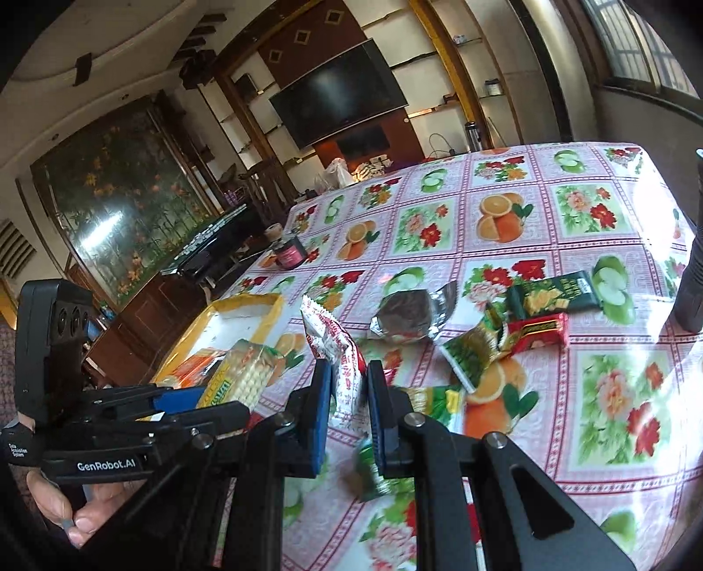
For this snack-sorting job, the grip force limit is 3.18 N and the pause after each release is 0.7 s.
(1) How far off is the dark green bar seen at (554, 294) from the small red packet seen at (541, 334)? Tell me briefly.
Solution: Around 0.05m, point to point.
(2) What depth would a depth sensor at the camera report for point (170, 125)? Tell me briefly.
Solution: Approximately 2.43m.
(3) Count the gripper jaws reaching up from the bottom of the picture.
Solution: There are two gripper jaws.
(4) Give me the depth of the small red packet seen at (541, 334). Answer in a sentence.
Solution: It's about 0.17m away.
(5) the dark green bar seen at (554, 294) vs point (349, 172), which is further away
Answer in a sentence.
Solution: The farther one is point (349, 172).
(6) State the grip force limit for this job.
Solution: The grip force limit is 3.18 N.
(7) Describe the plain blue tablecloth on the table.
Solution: It's patterned with fruit and flowers, not plain blue.
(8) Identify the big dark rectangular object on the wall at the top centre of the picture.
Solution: A flat-screen television.
